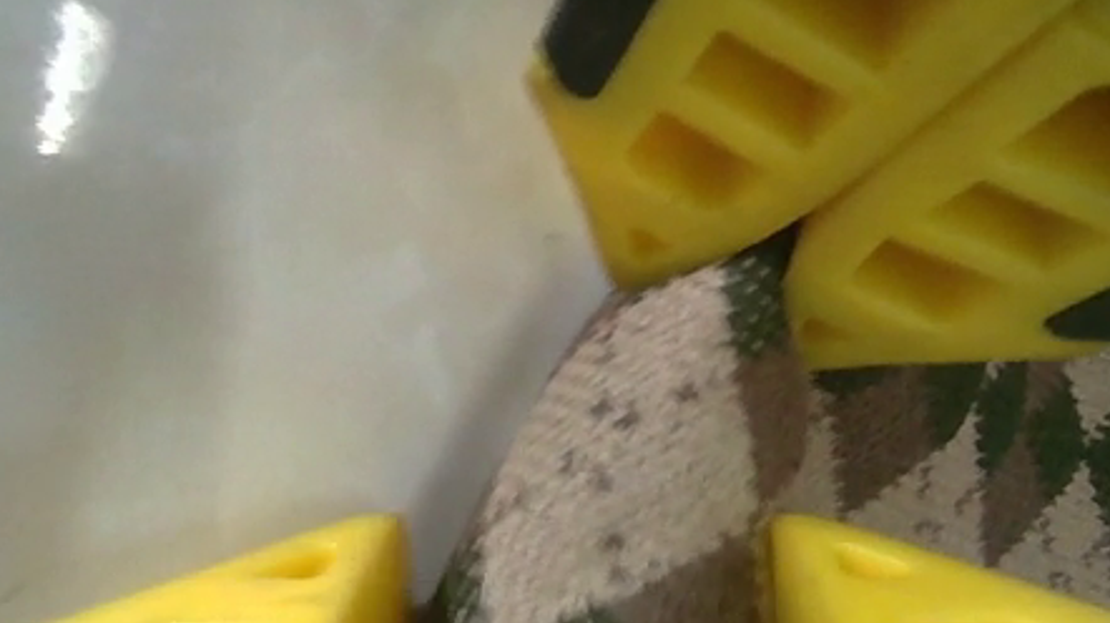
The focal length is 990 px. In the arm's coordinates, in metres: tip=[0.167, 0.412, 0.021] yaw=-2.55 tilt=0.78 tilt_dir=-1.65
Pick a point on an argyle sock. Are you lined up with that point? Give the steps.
Argyle sock: at (729, 508)
Spot straight below the gripper: (584, 565)
Gap right in the image ≈ 0.010 m
Gap up in the image ≈ 0.006 m
Image right, in the arm's axes = (cos(yaw), sin(yaw)) = (cos(-2.55), sin(-2.55)) = (-0.830, -0.558)
Image up, in the arm's axes = (-sin(yaw), cos(yaw)) = (0.558, -0.830)
Move = gap right × image right + gap up × image up = 0.010 × (-0.830, -0.558) + 0.006 × (0.558, -0.830) = (-0.005, -0.011) m
Goal = tip + move = (0.167, 0.412) + (-0.005, -0.011) = (0.162, 0.401) m
Length of the move = √((-0.005)² + (-0.011)²) = 0.012 m
Lined up (within 0.02 m)? 0.012 < 0.02, so yes
